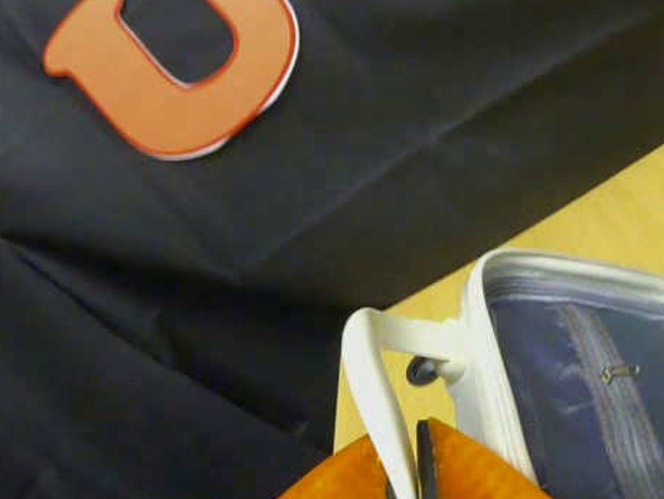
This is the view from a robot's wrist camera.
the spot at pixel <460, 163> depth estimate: 49 centimetres
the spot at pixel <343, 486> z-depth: 10 centimetres
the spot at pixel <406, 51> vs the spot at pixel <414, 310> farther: The spot at pixel <414, 310>
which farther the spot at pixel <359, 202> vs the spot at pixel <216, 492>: The spot at pixel <216, 492>
